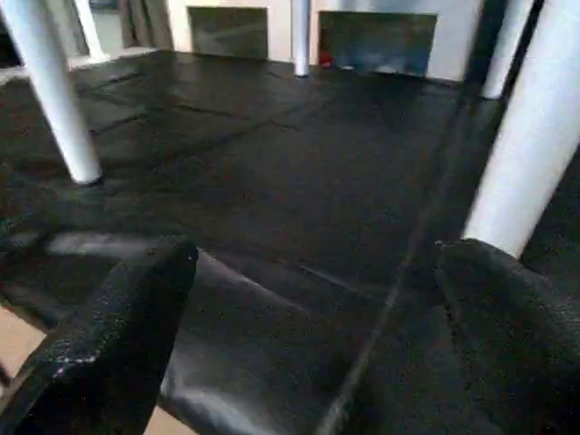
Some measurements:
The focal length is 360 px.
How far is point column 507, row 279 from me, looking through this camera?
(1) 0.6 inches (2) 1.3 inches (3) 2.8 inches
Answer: 3
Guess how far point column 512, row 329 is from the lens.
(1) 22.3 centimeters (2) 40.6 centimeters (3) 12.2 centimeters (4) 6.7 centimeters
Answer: 4
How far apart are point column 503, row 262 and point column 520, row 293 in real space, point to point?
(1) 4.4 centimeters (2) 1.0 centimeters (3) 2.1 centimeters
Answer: 2
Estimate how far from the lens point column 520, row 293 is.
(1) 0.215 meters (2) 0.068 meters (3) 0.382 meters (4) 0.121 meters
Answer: 2
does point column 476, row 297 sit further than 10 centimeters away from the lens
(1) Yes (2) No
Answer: 2
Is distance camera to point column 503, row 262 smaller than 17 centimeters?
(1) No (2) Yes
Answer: 2
